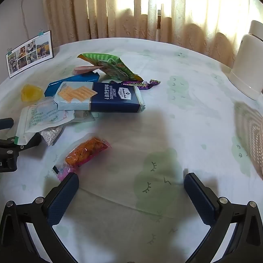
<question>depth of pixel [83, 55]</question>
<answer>Roughly 15.1 centimeters.</answer>
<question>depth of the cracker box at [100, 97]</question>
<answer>Roughly 14.6 centimeters.</answer>
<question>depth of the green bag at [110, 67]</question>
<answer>Roughly 16.0 centimeters.</answer>
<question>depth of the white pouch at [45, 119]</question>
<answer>Roughly 13.0 centimeters.</answer>
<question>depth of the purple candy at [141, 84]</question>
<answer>Roughly 19.7 centimeters.</answer>
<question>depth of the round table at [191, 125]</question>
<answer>Roughly 15.2 centimeters.</answer>
